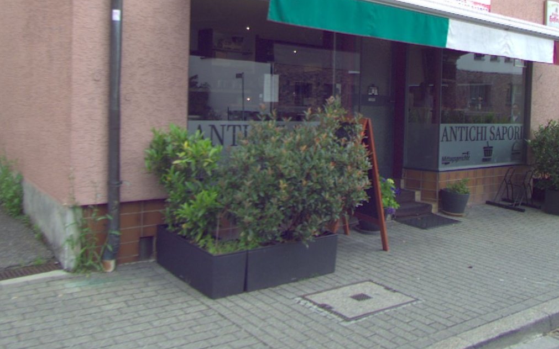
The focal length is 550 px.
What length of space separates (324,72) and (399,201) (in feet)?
6.62

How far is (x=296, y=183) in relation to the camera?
177 inches

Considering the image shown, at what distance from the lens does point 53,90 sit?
15.8 feet

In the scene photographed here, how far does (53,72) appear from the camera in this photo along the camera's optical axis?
4819 millimetres

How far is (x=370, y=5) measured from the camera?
469cm

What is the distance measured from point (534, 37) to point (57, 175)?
555 cm

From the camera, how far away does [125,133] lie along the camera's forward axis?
473 centimetres

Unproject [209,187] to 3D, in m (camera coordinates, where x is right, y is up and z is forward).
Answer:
(-0.57, -0.10, 4.51)

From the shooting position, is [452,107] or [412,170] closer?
[412,170]

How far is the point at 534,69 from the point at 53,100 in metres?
7.91

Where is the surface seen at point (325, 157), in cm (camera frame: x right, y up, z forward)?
(39, 14, 473)

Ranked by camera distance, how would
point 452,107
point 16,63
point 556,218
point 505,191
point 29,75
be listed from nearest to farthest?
1. point 29,75
2. point 16,63
3. point 556,218
4. point 505,191
5. point 452,107

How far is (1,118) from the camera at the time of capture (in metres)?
6.41

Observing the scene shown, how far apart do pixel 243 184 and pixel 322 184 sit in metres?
0.67

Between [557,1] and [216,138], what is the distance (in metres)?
7.27

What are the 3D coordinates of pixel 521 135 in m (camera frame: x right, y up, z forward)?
(4.12, 0.66, 9.59)

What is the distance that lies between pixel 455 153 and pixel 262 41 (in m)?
4.25

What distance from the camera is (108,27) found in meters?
4.51

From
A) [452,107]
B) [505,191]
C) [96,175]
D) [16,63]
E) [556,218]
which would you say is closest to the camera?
[96,175]

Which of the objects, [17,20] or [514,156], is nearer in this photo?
[17,20]

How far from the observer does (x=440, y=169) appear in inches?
314

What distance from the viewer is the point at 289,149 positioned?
438cm

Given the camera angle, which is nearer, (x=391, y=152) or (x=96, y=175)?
(x=96, y=175)
